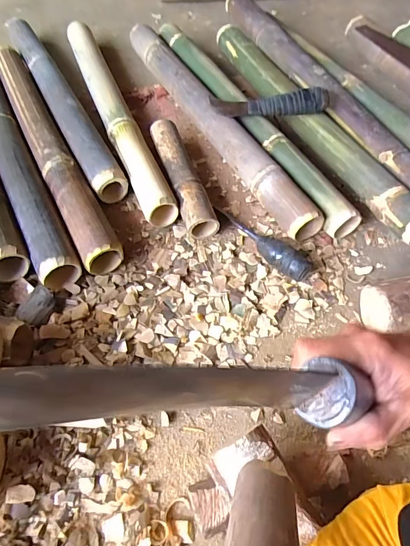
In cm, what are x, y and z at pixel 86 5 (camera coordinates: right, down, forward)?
(-32.8, -73.9, 104.4)

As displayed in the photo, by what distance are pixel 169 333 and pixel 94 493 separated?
0.20 metres

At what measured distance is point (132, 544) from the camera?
0.38 metres

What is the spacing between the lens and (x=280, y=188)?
0.56 m

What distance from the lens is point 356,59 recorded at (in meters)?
0.84

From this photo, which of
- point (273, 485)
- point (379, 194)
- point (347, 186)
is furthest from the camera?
point (347, 186)

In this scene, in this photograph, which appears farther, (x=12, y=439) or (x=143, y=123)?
(x=143, y=123)

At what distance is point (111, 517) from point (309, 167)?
0.54m

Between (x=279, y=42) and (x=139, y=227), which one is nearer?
(x=139, y=227)

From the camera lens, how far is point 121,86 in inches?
31.87

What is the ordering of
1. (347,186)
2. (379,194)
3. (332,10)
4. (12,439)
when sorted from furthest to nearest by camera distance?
(332,10) > (347,186) > (379,194) > (12,439)

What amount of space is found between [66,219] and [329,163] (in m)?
0.45

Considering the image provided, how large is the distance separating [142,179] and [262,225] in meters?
0.20

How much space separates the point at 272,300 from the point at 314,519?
268 millimetres

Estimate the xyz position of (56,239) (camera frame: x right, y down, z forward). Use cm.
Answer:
(-20.5, -4.7, 52.2)

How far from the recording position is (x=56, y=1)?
105.9 centimetres

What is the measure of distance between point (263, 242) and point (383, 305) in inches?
7.21

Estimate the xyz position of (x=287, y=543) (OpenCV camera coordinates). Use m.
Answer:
(0.053, 0.176, 0.245)

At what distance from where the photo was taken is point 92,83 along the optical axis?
29.37 inches

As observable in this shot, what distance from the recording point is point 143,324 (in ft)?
1.70

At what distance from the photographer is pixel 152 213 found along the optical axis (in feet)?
1.86

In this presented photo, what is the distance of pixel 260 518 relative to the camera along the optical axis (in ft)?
0.85

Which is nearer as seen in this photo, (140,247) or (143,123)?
(140,247)
